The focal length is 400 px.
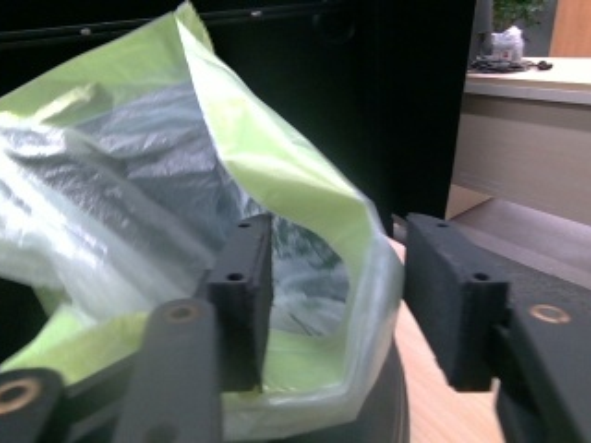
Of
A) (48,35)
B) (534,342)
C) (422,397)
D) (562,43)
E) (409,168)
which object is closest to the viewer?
(534,342)

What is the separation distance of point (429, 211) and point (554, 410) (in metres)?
1.674

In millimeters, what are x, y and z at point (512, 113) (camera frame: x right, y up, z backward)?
(841, 419, -1529)

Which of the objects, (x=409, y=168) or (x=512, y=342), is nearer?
(x=512, y=342)

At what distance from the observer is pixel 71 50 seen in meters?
1.087

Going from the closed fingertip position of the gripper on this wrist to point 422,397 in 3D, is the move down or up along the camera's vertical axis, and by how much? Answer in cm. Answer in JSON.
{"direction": "down", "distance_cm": 18.2}

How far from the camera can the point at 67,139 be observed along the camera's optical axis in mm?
184

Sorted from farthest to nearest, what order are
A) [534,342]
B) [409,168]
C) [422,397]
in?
1. [409,168]
2. [422,397]
3. [534,342]

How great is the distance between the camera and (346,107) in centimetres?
171.1

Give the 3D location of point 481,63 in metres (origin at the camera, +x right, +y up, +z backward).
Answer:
(0.811, 0.690, -1.725)

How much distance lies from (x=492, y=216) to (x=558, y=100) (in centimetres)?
81.2

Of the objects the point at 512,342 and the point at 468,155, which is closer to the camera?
the point at 512,342

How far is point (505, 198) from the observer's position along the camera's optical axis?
5.544ft

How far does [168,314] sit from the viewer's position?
6.8cm

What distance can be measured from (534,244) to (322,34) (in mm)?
1313

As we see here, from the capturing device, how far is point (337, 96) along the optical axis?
5.473 feet

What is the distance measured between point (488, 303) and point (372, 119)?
1697 mm

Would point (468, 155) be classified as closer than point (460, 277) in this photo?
No

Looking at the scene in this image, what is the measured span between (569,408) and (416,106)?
1.575 metres

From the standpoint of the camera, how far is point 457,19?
1.252 meters

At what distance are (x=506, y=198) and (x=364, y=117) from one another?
696 millimetres

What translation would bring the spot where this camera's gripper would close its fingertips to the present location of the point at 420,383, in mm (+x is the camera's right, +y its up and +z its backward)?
(127, -173, -328)

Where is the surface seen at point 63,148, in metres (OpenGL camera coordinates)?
(-0.105, 0.033, -0.182)

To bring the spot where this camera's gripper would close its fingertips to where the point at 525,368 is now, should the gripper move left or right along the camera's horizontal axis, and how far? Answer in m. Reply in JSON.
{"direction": "right", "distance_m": 0.025}

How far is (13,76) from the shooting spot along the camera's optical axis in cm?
104.0

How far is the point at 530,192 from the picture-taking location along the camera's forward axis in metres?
1.582

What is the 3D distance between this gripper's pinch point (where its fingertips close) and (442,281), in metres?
0.037
